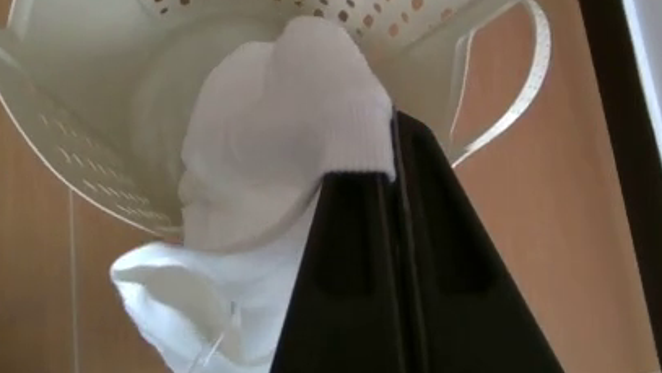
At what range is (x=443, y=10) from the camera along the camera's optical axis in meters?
0.535

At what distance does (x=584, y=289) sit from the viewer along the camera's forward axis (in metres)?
0.822

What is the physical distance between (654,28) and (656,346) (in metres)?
0.489

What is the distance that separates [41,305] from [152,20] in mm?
389

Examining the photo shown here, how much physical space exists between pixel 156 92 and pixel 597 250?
71.1 centimetres

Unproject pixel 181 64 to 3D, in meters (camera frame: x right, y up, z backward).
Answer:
(-0.211, 0.172, -0.739)

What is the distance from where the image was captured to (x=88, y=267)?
698 mm

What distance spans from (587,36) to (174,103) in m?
0.699

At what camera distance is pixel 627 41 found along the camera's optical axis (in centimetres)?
82.3

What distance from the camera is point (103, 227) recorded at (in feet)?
2.329

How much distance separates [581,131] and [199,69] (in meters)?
0.623

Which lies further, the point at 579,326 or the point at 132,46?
the point at 579,326

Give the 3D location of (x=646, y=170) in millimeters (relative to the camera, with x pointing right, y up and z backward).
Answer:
(492, 25, -810)

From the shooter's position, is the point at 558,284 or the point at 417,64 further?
the point at 558,284

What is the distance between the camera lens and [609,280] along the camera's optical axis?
0.831 metres

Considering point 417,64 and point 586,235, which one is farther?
point 586,235

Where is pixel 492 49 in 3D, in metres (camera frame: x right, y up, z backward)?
(0.269, 0.228, -0.865)

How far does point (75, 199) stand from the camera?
0.709 metres

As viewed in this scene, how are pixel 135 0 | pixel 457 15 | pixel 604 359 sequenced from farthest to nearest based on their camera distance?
pixel 604 359, pixel 135 0, pixel 457 15

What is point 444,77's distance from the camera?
52.1 cm

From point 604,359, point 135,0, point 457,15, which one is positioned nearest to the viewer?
point 457,15

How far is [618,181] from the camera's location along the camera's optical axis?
86.5 centimetres

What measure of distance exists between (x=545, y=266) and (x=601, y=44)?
0.392 meters
